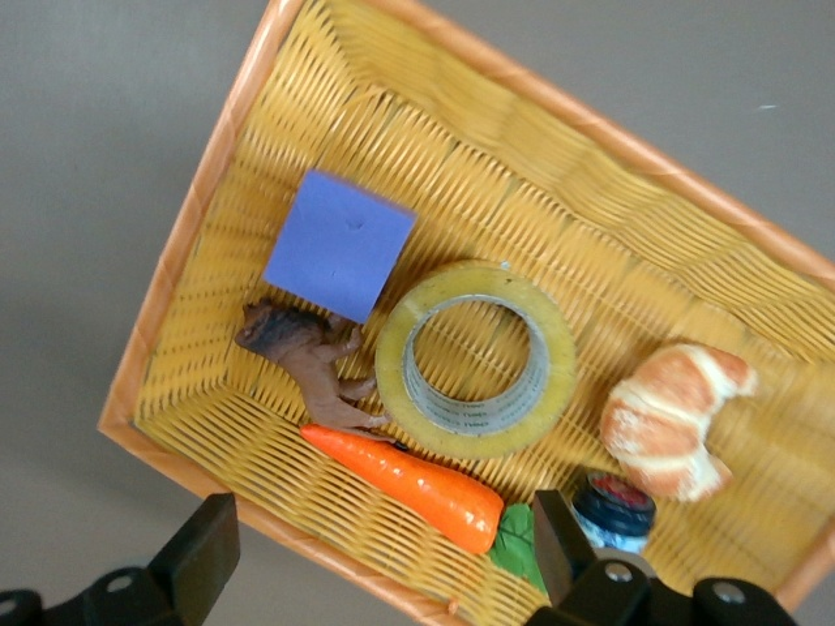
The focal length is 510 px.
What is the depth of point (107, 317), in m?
0.340
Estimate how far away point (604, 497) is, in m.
0.310
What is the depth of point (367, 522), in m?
0.319
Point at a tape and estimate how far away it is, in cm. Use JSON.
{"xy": [476, 277], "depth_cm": 26.7}
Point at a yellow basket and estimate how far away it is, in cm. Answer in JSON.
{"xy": [171, 279], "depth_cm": 26.3}
